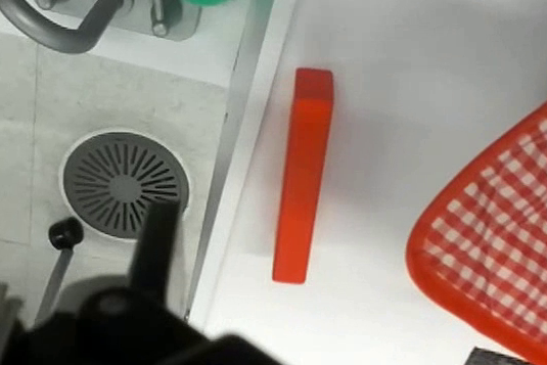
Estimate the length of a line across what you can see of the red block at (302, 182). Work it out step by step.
True span ≈ 9.4 cm
Edges: (290, 284), (317, 68)
Apparent span = √((317 − 290)² + (284 − 68)²) = 218 px
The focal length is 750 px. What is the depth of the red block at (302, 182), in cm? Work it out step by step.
Distance from the camera = focal length × true span ÷ apparent span = 750 × 9.4 ÷ 218 = 32.3 cm
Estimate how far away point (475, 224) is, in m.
0.23
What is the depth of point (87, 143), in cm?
126.6
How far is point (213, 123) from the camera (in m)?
1.26
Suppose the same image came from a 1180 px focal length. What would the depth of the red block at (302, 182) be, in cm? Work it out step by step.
Distance from the camera = focal length × true span ÷ apparent span = 1180 × 9.4 ÷ 218 = 50.9 cm
